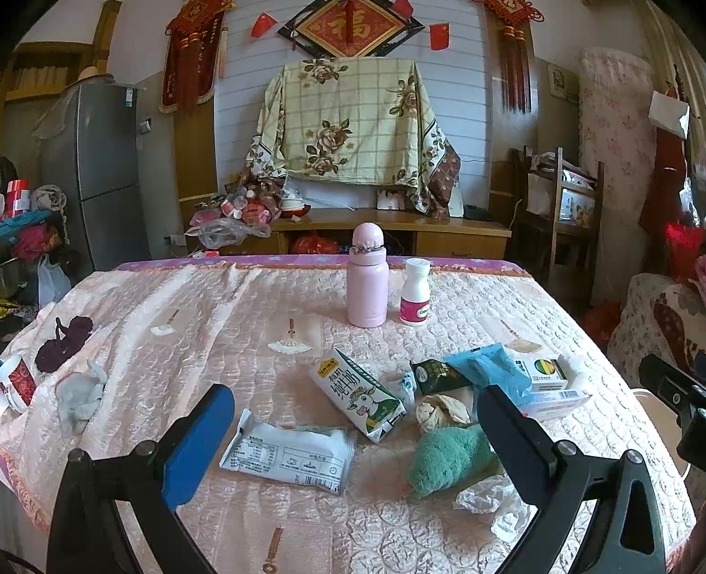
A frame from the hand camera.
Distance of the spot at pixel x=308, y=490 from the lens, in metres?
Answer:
0.214
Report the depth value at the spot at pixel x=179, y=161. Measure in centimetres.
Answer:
158.1
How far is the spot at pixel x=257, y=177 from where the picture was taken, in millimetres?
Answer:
1439
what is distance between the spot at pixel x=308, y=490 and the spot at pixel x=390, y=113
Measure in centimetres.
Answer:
163.7
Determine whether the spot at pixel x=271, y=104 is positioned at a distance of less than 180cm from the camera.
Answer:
Yes
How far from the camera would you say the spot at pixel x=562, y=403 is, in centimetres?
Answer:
24.4
